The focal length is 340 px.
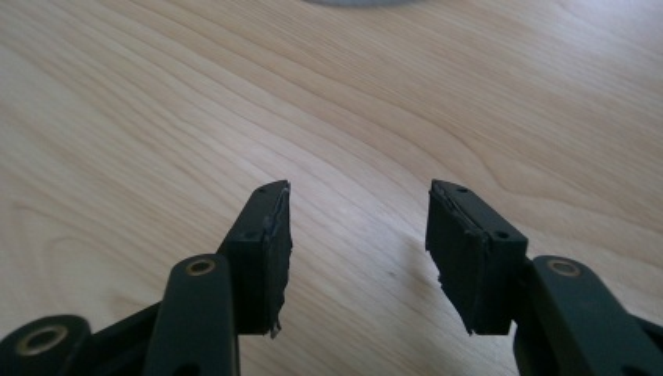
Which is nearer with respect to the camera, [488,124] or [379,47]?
[488,124]

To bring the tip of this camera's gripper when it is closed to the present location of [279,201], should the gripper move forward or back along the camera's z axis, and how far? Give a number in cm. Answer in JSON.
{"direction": "back", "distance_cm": 2.3}

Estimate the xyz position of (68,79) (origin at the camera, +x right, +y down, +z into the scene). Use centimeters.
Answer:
(-14.1, -5.9, 18.1)

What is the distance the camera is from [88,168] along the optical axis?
0.514 feet

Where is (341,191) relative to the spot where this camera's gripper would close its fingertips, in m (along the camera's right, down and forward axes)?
(-0.004, -0.007, 0.028)

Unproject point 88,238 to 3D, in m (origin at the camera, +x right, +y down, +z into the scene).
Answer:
(-0.102, 0.021, 0.142)

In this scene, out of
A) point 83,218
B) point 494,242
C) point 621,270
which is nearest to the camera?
point 494,242

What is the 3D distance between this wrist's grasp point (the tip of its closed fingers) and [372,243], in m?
0.024

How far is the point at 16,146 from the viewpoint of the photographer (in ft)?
0.544

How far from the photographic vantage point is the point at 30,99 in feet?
0.583

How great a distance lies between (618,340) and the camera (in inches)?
1.96

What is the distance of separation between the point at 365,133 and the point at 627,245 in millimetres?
107

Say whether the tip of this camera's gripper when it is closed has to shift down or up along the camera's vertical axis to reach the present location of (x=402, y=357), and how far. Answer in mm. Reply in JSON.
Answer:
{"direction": "down", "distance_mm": 49}

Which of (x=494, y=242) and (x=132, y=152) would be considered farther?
(x=132, y=152)

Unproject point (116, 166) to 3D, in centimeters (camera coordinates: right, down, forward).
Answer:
(-9.8, -1.0, 15.6)

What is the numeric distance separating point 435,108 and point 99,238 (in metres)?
0.156

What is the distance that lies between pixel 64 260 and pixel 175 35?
127 mm

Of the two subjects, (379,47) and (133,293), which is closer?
(133,293)

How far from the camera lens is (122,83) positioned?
0.577ft

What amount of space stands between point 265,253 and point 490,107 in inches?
4.95

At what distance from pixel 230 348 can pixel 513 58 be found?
172mm

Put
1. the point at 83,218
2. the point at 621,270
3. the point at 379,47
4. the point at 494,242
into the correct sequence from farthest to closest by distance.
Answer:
1. the point at 379,47
2. the point at 83,218
3. the point at 621,270
4. the point at 494,242

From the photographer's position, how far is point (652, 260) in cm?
12.0

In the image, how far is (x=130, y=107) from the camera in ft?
0.554

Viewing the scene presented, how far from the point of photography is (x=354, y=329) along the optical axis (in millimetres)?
119

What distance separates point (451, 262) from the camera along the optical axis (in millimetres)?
85

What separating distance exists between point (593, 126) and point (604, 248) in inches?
2.09
